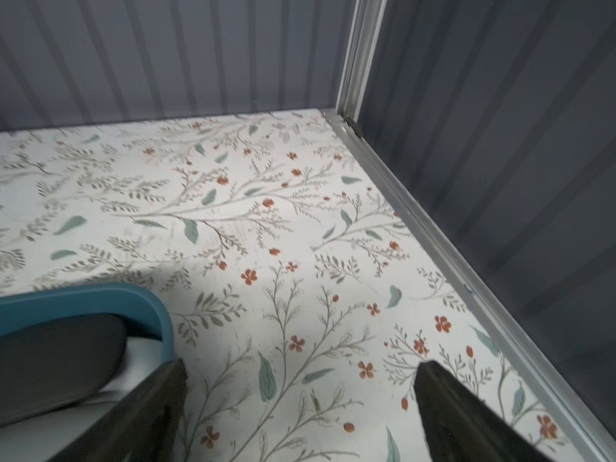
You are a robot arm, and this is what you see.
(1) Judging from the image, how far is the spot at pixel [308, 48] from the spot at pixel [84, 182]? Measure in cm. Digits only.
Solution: 41.2
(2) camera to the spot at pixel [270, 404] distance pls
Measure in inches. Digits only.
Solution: 7.9
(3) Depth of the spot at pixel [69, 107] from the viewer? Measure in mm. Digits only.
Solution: 407
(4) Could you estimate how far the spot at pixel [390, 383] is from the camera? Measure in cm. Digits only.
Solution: 22.1
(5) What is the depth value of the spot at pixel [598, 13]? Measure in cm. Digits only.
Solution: 21.3
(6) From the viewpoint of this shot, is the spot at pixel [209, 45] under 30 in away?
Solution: yes
